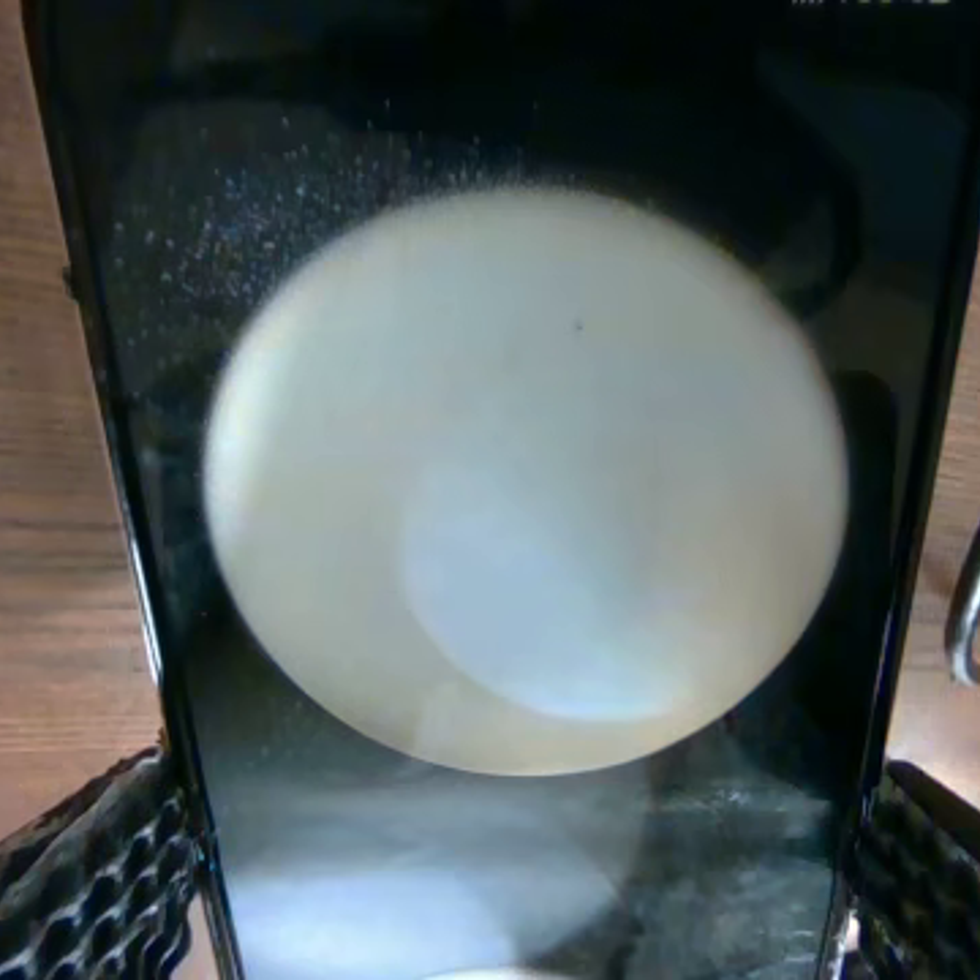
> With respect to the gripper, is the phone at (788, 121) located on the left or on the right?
Right.
